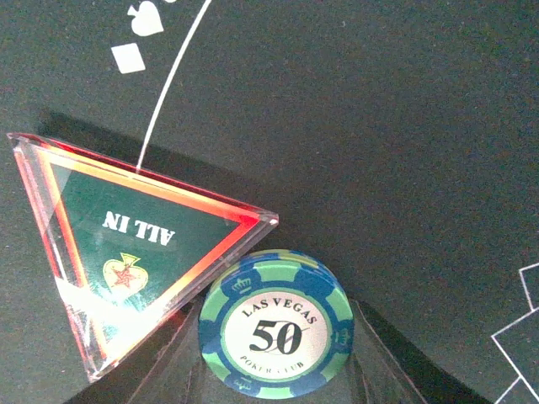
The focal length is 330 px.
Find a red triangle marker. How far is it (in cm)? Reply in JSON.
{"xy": [136, 241], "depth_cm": 8.8}
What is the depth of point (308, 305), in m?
0.081
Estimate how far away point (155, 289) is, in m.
0.090
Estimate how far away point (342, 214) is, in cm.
9.1
